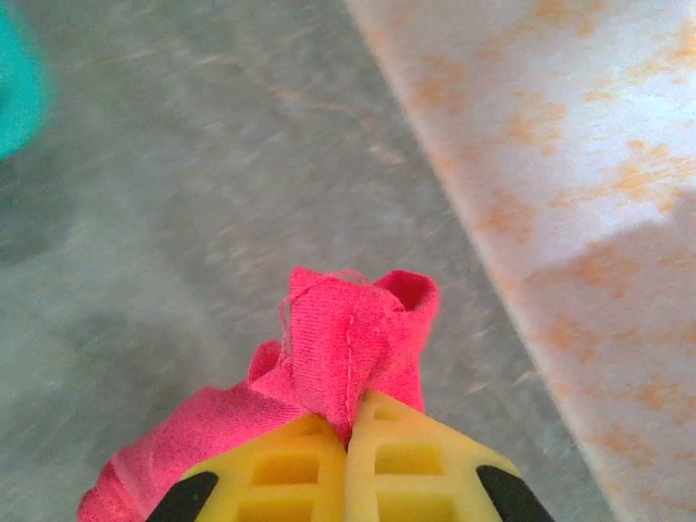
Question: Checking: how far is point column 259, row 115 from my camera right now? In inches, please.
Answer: 13.4 inches

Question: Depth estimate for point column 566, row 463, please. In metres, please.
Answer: 0.459 metres

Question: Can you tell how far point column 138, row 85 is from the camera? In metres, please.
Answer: 0.298 metres

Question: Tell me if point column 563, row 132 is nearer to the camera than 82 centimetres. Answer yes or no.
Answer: yes

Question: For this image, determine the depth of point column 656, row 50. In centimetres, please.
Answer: 27.0 centimetres

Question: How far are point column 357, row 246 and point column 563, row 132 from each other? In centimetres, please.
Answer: 18.8 centimetres

